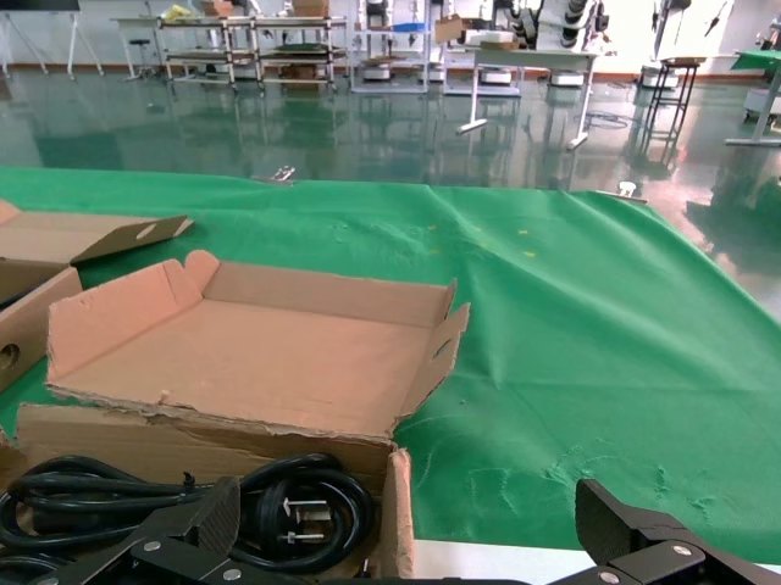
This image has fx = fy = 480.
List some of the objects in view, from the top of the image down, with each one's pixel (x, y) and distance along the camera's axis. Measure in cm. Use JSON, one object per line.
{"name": "open cardboard box", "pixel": [450, 27], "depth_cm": 293.6}
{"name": "metal shelf cart", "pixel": [381, 46], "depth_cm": 447.8}
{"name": "metal shelf cart", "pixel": [459, 53], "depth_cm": 309.2}
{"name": "metal shelf cart", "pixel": [326, 54], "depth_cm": 436.9}
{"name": "metal shelf cart", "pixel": [225, 57], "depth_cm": 472.3}
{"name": "black stool", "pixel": [691, 65], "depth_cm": 334.2}
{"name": "open cardboard box", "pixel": [38, 250], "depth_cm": 45.7}
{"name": "green tablecloth", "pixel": [599, 341], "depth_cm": 39.4}
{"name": "open cardboard box", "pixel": [208, 367], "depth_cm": 33.8}
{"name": "black power cable", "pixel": [76, 501], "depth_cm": 24.1}

